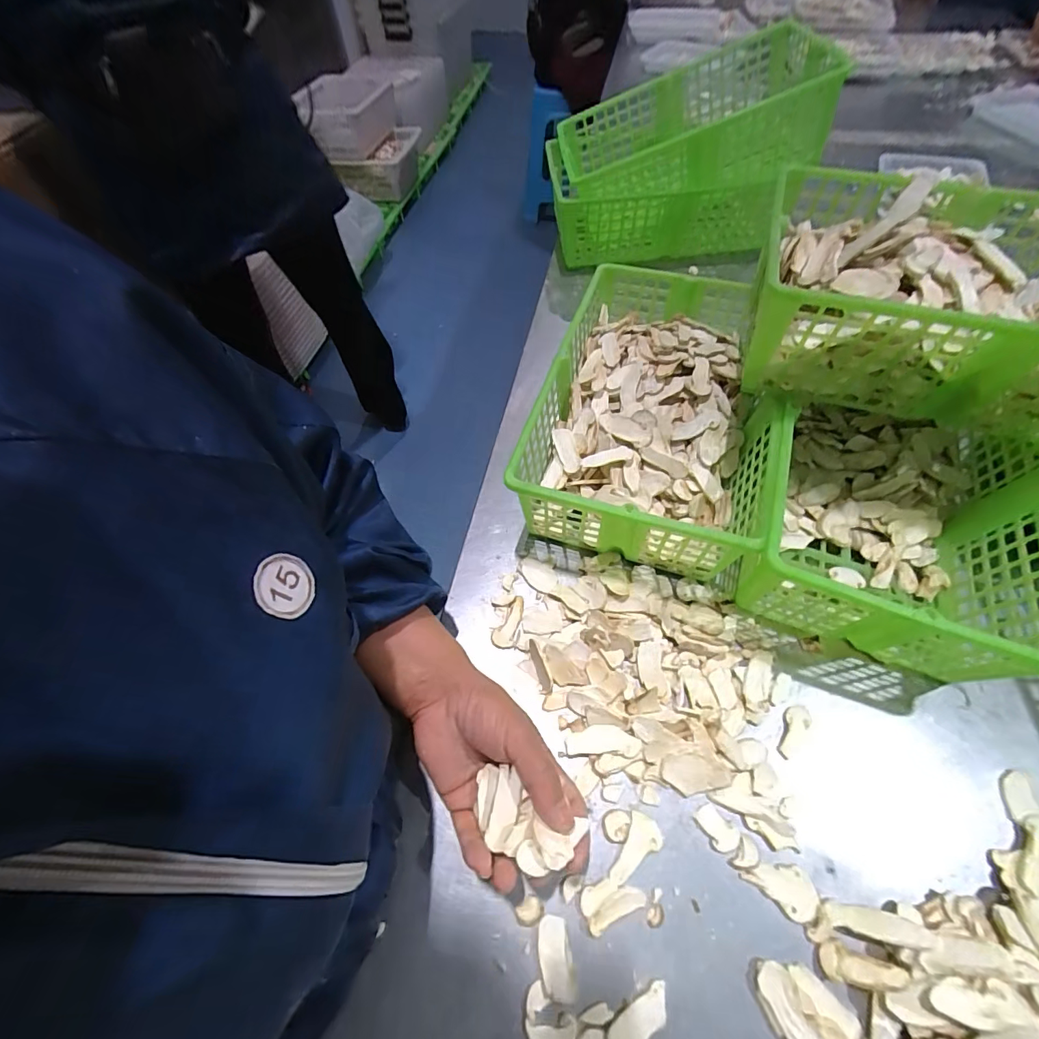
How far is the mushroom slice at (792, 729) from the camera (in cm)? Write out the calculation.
Opposite edges: (799, 705), (788, 760)
Real span ≈ 4.4 cm
Span in pixels = √((799 - 788)² + (760 - 705)²) = 56 px
Focal length ≈ 460 px
Depth = focal length · real span / span in pixels = 460 · 4.4 / 56 = 36.1 cm
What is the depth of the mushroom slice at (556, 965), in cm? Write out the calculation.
Opposite edges: (549, 915), (561, 1004)
Real span ≈ 5.9 cm
Span in pixels = √((561 - 549)² + (1004 - 915)²) = 90 px
Depth = focal length · real span / span in pixels = 460 · 5.9 / 90 = 30.2 cm
